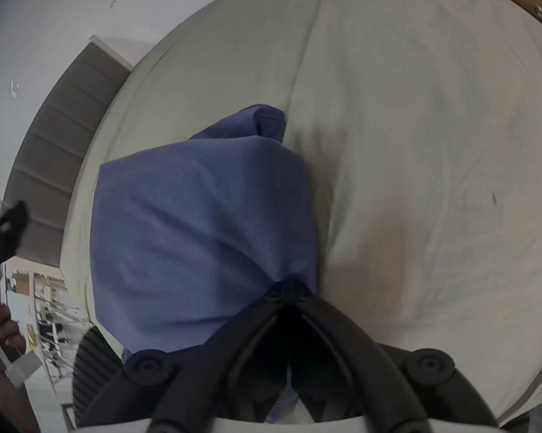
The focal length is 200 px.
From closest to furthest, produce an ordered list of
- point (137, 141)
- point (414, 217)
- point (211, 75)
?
point (414, 217) → point (211, 75) → point (137, 141)

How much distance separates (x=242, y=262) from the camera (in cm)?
10.1

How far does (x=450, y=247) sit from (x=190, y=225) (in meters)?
0.131

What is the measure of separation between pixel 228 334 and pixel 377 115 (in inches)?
5.32

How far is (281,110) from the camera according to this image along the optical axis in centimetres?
12.0

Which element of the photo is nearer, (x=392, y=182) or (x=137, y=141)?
(x=392, y=182)

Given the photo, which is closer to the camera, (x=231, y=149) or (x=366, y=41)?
(x=231, y=149)

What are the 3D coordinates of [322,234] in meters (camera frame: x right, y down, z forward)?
(0.027, 0.010, 0.105)

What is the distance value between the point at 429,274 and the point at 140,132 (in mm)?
370

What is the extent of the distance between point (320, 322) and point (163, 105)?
1.036 feet

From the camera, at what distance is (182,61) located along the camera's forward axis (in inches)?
11.10

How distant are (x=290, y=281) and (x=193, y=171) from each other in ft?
0.240

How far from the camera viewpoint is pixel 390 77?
9.9 cm

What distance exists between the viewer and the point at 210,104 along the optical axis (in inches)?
6.94

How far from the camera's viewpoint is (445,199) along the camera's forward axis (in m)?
0.075

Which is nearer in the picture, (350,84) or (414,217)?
(414,217)

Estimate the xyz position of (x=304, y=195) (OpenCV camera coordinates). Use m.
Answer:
(0.018, -0.011, 0.107)

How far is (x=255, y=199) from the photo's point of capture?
0.297 feet

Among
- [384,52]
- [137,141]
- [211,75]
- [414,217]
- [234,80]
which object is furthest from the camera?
[137,141]

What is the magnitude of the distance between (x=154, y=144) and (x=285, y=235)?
0.695ft

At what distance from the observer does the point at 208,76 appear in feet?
0.657

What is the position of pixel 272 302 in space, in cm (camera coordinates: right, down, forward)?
(0.0, 3.9, 8.7)

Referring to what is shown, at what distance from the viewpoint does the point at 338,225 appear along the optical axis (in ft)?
0.327
